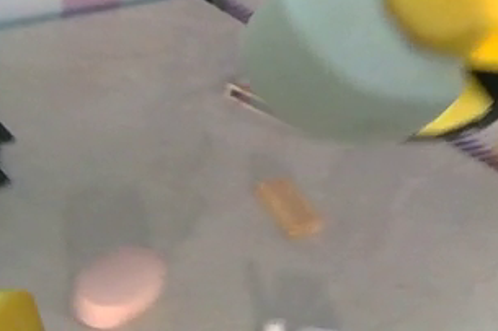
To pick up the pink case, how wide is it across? roughly 2.3 inches
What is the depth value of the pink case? roughly 15.5 inches
